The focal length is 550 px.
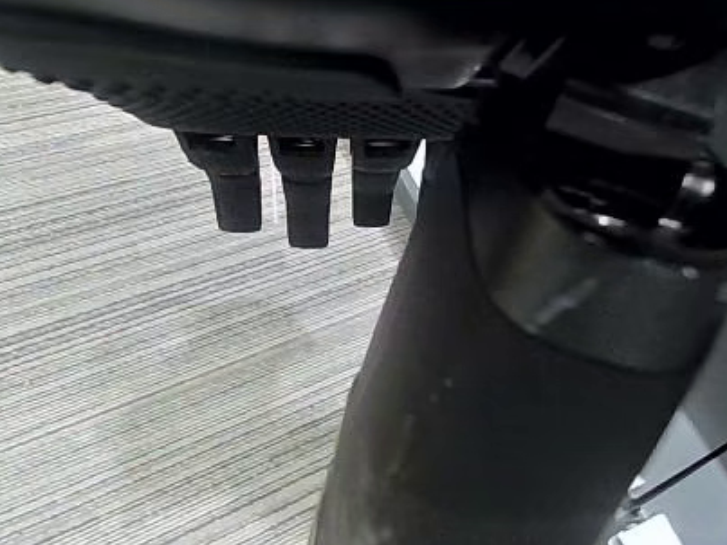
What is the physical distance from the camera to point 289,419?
1.614ft

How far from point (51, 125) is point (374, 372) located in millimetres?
648

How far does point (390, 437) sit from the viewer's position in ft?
0.238

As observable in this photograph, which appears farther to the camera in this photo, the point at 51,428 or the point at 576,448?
the point at 51,428

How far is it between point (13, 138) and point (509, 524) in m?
0.669

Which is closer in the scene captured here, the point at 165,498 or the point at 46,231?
the point at 165,498

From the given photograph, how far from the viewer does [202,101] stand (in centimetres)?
7.2

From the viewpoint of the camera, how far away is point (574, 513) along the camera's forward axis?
70mm

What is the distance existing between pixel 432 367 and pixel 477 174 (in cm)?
2.4

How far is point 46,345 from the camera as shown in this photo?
19.52 inches

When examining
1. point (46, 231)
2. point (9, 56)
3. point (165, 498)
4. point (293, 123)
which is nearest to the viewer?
point (9, 56)

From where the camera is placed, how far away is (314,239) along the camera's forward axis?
208 mm

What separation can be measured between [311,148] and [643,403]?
10.1cm

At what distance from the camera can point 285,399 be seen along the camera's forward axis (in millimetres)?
499

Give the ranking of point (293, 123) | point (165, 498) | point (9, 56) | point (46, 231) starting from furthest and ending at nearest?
point (46, 231) > point (165, 498) > point (293, 123) > point (9, 56)

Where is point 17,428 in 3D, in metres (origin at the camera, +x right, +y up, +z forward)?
(-0.288, -0.129, 0.465)

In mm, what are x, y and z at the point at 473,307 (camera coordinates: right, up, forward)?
(12, -4, 62)

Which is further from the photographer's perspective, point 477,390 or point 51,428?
point 51,428

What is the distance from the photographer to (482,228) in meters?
0.061

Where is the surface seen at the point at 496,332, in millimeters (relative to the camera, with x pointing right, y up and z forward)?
(15, -7, 61)

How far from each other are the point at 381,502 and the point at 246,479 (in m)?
0.428

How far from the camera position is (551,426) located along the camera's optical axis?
6.3 cm
